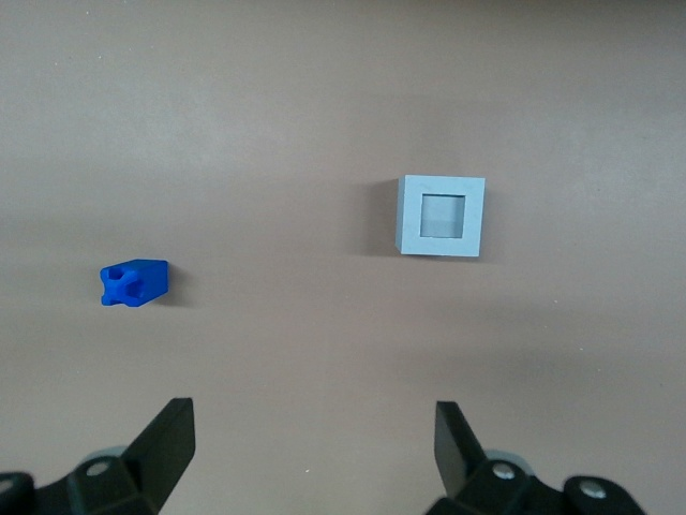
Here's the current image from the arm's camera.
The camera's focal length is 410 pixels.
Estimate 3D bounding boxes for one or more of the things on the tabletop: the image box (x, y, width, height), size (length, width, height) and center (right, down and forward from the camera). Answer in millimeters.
blue plastic block: [100, 260, 68, 47], [49, 49, 89], [-259, 28, 525] mm

